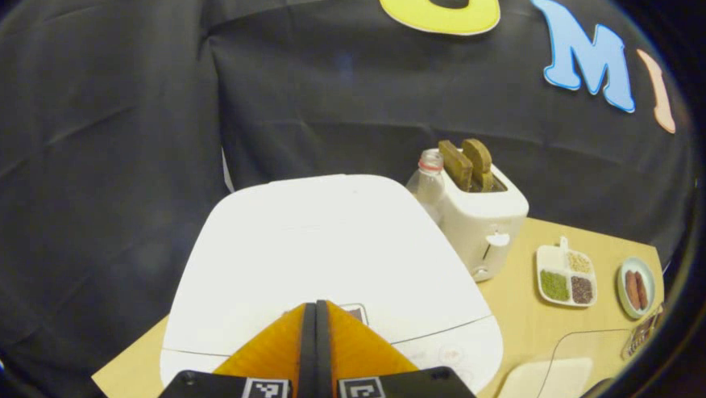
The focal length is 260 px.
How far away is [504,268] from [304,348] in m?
0.487

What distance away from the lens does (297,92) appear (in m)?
0.664

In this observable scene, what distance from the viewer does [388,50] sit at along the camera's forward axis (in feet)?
1.805

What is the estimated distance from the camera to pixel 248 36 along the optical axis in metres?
0.583

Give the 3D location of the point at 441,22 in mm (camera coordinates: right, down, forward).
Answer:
(241, -485, 465)

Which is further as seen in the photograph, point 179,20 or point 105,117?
point 179,20

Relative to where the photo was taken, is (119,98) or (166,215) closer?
(119,98)

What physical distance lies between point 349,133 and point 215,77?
0.492 meters

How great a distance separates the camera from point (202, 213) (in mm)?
768

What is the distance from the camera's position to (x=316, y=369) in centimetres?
8.0

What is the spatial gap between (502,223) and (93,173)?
87.9 centimetres

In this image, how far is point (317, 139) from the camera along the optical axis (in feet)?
2.401

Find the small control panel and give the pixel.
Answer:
(355,313)

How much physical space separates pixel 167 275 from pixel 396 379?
0.898m

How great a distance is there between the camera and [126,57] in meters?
0.365

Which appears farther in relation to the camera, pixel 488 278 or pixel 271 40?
pixel 271 40

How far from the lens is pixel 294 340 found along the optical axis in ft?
0.338

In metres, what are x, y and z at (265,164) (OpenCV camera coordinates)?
(-0.292, -0.134, 0.822)

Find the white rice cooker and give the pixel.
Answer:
(314, 249)
